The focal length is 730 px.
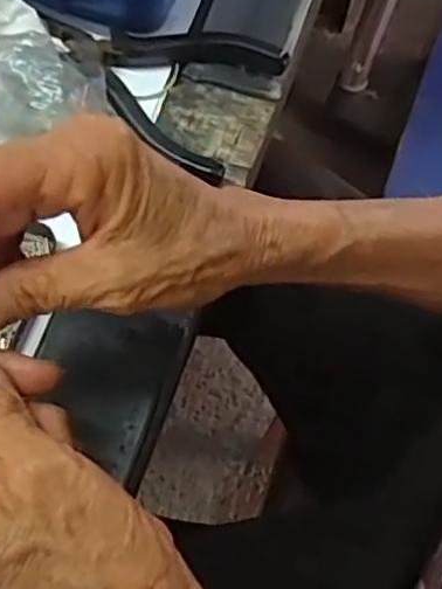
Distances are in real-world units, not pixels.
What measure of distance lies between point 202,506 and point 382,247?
2.388 ft

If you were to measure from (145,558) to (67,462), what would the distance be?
1.36 inches

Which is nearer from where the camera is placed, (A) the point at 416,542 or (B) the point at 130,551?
(B) the point at 130,551

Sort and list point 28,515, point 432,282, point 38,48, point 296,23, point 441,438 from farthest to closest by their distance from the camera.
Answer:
point 441,438 > point 296,23 > point 38,48 > point 432,282 > point 28,515

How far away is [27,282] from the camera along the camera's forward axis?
0.756ft

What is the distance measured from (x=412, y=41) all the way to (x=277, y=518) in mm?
1158

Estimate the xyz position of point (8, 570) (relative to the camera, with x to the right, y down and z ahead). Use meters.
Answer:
(-0.059, 0.077, 0.194)

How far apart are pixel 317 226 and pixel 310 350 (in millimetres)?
208

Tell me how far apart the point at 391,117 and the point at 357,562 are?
961 millimetres

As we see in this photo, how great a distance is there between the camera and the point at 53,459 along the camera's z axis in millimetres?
202

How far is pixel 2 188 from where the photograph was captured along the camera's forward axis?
0.693 ft

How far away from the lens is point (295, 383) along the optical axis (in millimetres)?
475

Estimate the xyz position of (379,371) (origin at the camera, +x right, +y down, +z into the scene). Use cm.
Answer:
(9.5, 4.8, 46.5)

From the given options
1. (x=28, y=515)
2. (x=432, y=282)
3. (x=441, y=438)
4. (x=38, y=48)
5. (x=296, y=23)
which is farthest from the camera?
(x=441, y=438)

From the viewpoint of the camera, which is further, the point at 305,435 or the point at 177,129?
the point at 305,435

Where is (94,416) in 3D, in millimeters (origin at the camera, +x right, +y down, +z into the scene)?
(-52, 50, 295)

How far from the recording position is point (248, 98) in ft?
1.293

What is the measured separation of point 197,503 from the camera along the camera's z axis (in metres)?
0.952

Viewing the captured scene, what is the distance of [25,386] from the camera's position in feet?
0.777

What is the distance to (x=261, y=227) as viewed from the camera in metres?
0.263

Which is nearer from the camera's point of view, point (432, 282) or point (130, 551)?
point (130, 551)

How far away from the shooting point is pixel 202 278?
24.8 centimetres

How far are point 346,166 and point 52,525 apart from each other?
1.025m
